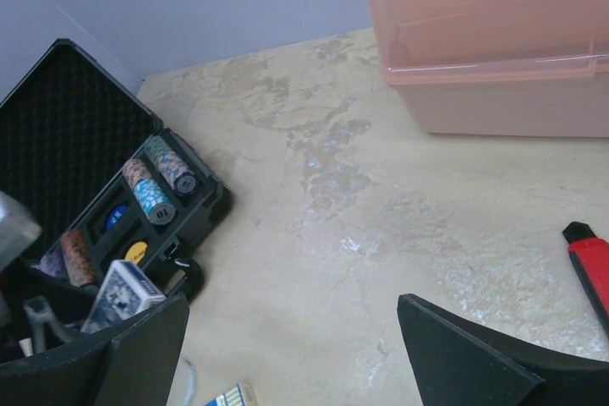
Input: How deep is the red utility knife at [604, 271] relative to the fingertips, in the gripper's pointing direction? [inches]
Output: 3.4 in from the fingertips.
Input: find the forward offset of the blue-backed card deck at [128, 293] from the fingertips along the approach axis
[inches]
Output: 4.1 in.
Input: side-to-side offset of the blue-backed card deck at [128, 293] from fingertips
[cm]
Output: It comes to 14.4 cm to the left.
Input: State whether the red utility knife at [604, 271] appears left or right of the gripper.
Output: Right, no doubt.
